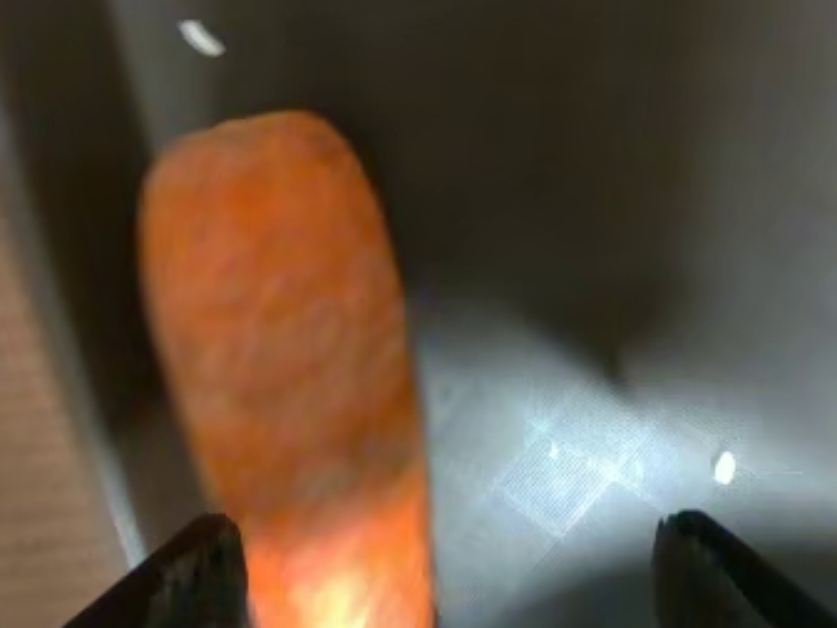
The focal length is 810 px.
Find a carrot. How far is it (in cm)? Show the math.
Pixel: (276, 309)
Edges: (192, 451), (417, 395)
Span in the image = sqrt((417 - 192)^2 + (451 - 395)^2) = 232 px
Real span: about 2.7 cm
Distance = focal length * real span / span in the image = 810 * 2.7 / 232 = 9.4 cm
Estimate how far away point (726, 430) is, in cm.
11.7
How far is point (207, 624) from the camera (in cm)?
8.3
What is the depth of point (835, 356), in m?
0.113
